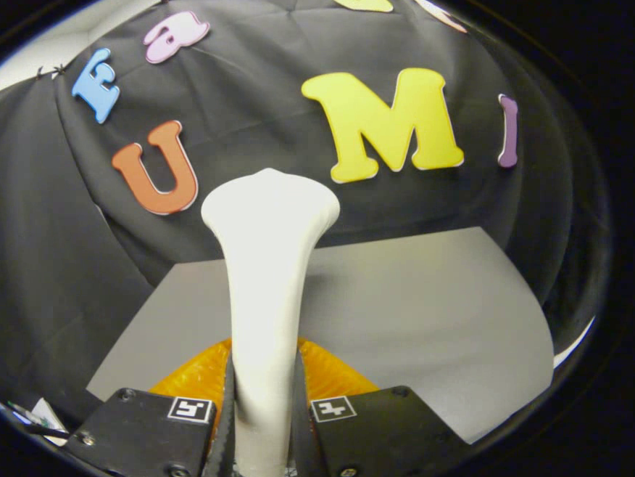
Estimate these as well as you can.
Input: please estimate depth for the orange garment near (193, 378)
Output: The scene depth at the orange garment near (193, 378) is 7.6 centimeters.
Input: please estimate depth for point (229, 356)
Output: The scene depth at point (229, 356) is 10.7 centimeters.
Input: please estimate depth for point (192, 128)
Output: The scene depth at point (192, 128) is 45.4 centimeters.
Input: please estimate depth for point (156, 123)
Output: The scene depth at point (156, 123) is 42.8 centimeters.
